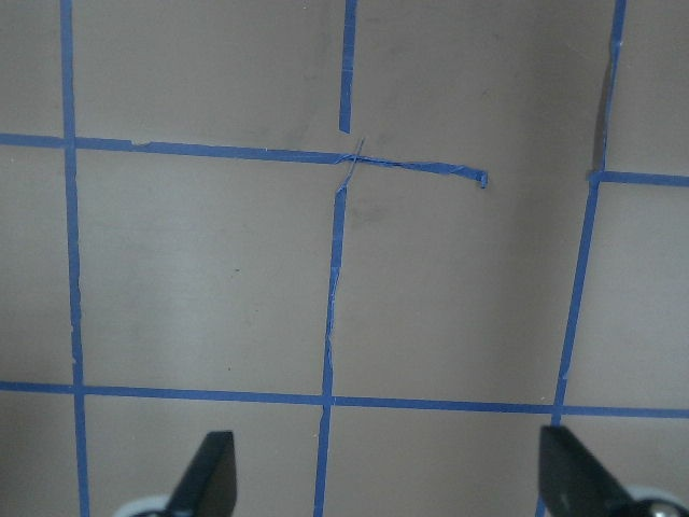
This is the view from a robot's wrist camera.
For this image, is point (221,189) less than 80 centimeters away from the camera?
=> yep
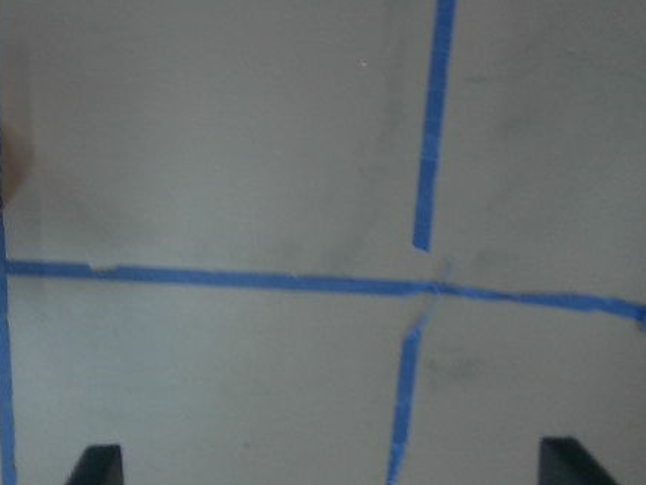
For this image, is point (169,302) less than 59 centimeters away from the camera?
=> yep
